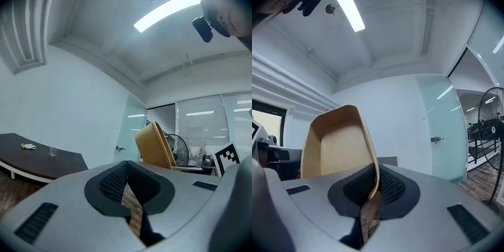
What's the range from the camera to point x=429, y=151? Tell me briefly. -> Along the camera's viewing axis, point x=429, y=151 is 1.32m out.
Which is closest to the camera between point x=319, y=84 and point x=429, y=143? Tell me briefly. -> Depth-wise, of point x=319, y=84 and point x=429, y=143, the nearer is point x=429, y=143.
What depth would a depth sensor at the camera report for point x=431, y=99? Tell me briefly. -> The range from the camera to point x=431, y=99 is 1.45m.
